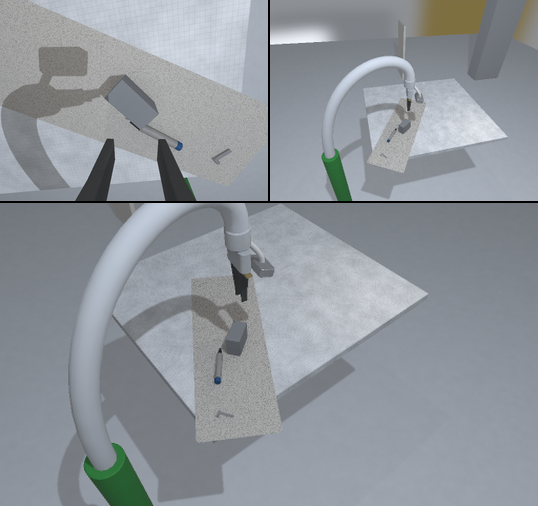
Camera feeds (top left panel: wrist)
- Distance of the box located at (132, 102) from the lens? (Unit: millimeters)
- Approx. 195 millimeters.
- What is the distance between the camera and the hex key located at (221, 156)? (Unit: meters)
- Approx. 0.283 meters.
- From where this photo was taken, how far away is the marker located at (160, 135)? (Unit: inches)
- Approx. 10.3 inches.
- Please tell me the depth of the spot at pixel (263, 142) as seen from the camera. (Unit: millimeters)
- Approx. 277 millimeters.
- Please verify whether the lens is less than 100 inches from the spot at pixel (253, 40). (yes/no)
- Yes.
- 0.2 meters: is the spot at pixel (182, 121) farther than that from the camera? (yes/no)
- Yes.
